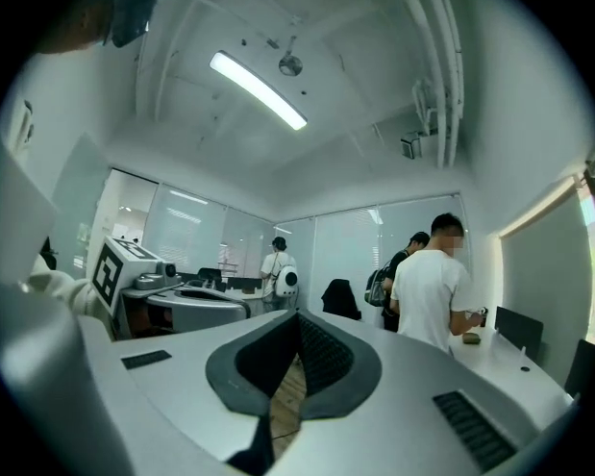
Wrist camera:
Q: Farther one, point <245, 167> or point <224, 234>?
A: Point <245, 167>.
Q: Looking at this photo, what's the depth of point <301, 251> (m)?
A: Approx. 3.00 metres.
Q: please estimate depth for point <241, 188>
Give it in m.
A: Approx. 3.18 metres.
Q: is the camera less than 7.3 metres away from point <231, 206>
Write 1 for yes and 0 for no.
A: 1
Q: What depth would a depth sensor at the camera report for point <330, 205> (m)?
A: Approx. 2.72 metres.
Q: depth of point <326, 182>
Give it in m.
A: Approx. 2.91 metres.
